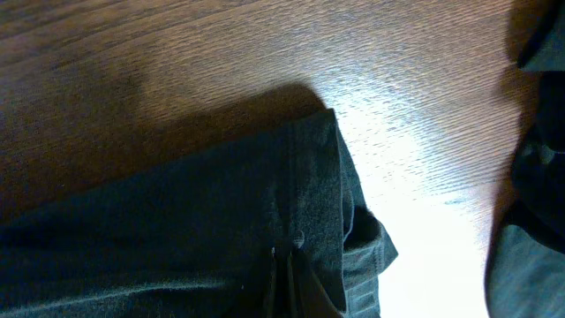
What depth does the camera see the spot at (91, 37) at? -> 10.9 centimeters
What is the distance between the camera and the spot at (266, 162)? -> 14.9 centimeters
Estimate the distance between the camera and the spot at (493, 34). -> 15.1 centimeters
